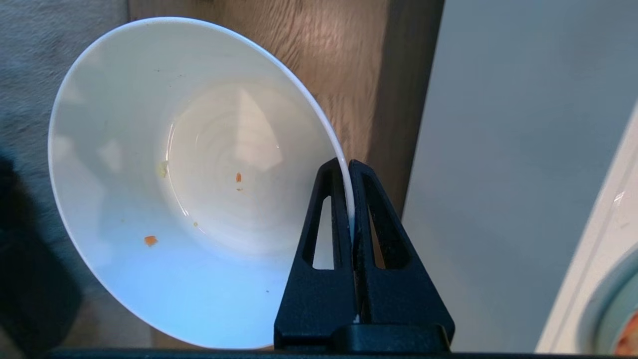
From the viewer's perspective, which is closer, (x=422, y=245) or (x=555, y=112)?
(x=555, y=112)

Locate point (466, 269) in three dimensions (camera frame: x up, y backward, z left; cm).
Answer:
(-10.9, -40.1, -18.2)

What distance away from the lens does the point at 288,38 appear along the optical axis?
0.552m

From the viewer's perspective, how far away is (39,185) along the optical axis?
523mm

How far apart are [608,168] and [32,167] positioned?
741mm

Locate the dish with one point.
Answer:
[189,180]

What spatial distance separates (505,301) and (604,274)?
0.091m

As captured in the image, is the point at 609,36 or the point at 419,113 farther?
the point at 419,113

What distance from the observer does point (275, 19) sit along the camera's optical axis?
1.771ft

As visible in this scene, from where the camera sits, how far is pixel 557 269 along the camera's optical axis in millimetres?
286

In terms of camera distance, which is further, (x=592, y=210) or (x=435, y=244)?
(x=435, y=244)

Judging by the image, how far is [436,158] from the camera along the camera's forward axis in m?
0.475

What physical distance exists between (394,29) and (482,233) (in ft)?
1.326

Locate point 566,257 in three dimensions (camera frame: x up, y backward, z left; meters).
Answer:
(-0.065, -0.279, -0.215)

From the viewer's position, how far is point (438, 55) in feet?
1.560

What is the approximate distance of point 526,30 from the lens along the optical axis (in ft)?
1.058

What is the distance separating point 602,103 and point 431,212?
26.0cm

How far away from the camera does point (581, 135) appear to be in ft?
0.877
